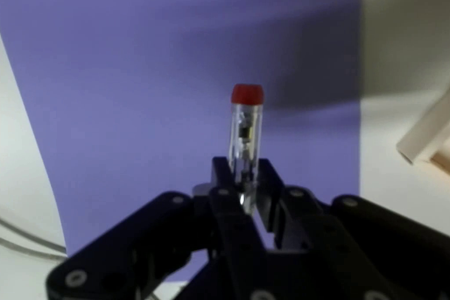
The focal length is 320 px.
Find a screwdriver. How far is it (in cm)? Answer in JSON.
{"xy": [246, 125], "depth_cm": 15.2}
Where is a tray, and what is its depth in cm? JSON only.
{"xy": [426, 137], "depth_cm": 20.5}
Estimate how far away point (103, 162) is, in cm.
27.8
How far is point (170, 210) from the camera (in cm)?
11.3
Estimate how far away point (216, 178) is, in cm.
14.9
